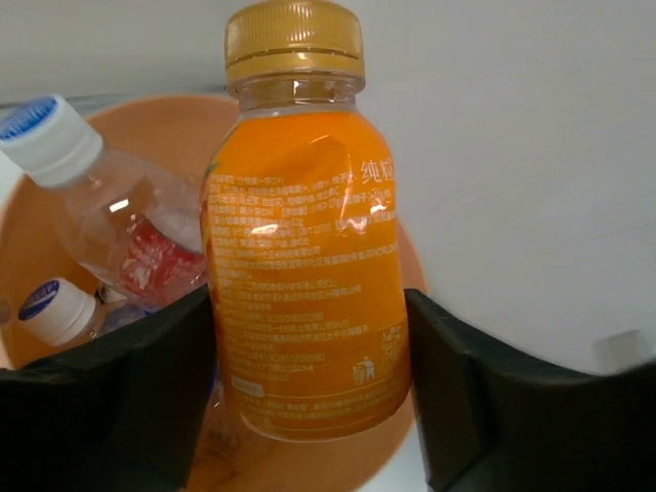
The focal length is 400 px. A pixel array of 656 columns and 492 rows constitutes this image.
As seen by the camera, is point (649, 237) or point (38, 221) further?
point (649, 237)

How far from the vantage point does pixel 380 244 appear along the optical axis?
0.11m

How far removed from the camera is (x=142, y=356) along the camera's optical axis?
85mm

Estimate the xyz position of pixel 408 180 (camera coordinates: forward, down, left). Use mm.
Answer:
(604, -103, -120)

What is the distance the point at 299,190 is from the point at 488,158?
472mm

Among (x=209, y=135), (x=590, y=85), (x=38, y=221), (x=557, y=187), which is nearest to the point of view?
(x=38, y=221)

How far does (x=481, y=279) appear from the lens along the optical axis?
0.58m

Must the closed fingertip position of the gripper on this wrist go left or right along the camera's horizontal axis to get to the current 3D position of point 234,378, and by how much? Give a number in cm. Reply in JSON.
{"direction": "left", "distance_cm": 2.2}

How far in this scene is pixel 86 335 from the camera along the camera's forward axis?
20.4 centimetres

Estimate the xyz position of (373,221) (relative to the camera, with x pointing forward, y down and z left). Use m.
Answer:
(0.111, -0.008, -0.013)

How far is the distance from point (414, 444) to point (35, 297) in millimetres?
440

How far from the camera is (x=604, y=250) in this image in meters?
0.47

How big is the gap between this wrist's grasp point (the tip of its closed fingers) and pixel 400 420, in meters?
0.11

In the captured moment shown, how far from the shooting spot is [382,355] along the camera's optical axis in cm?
11.3

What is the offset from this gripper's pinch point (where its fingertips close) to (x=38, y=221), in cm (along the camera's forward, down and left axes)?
(4.2, -3.0, 13.3)

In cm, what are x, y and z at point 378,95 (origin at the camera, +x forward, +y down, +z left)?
(58.5, -22.4, -7.4)

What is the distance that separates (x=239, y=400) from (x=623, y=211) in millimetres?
483

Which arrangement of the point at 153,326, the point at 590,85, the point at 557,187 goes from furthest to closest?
the point at 557,187 → the point at 590,85 → the point at 153,326

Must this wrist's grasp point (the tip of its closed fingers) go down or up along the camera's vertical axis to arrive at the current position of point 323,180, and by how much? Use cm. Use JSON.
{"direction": "up", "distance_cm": 3.5}

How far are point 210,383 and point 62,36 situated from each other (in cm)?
44.6

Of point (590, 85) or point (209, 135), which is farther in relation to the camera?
point (590, 85)

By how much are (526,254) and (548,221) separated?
54 mm

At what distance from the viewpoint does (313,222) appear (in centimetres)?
10.5

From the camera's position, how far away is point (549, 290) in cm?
52.3

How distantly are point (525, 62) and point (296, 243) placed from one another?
1.517 ft

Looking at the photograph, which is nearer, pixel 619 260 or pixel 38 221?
pixel 38 221

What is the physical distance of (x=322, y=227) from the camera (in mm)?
105
